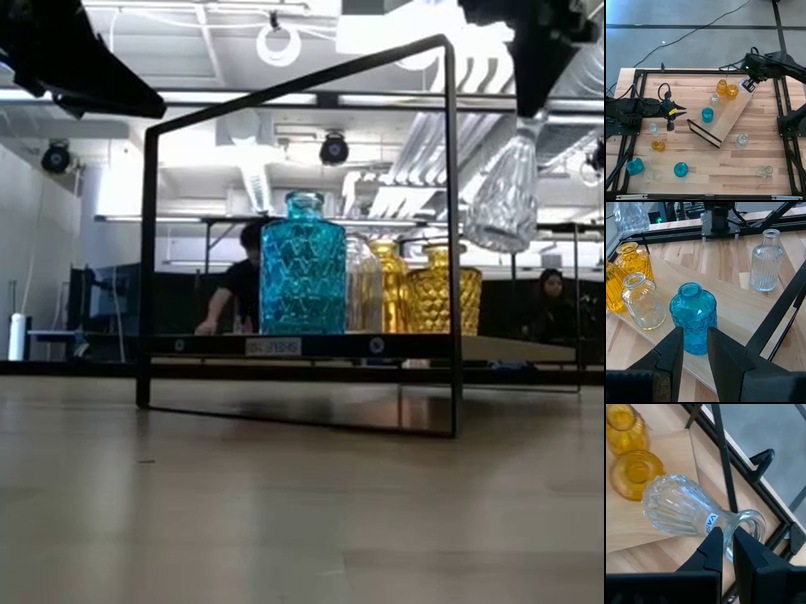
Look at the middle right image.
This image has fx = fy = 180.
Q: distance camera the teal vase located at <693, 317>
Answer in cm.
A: 22.3
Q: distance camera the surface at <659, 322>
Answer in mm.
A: 320
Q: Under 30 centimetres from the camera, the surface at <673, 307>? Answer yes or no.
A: Yes
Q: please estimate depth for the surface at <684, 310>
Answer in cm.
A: 22.4
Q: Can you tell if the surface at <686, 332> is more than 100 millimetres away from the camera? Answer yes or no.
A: Yes
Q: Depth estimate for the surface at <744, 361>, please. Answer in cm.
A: 6.7
